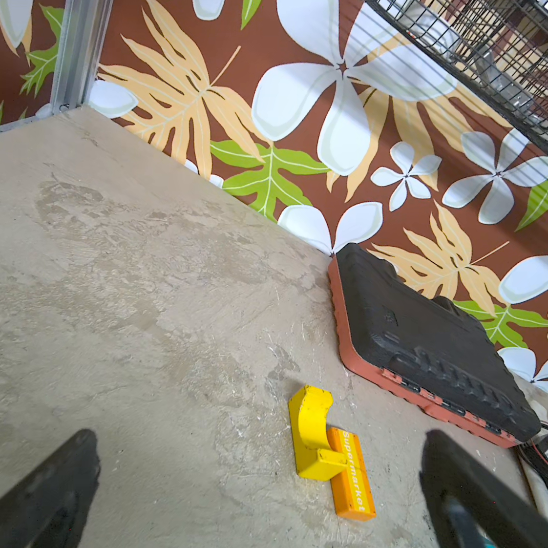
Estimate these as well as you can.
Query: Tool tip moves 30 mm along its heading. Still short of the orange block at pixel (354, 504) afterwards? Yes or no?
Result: yes
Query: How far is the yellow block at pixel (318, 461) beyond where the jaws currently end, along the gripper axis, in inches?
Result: Approx. 3.6 in.
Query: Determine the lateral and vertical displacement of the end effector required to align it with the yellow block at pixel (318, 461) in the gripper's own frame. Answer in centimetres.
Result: In the gripper's own frame, pointing the fingers straight at the yellow block at pixel (318, 461) calls for a shift of 4.5 cm right and 13.9 cm down.
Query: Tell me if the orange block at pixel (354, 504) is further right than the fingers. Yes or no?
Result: yes
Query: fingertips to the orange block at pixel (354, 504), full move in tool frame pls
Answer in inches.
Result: Go 2.8 in right, 6.6 in down and 3.2 in forward.
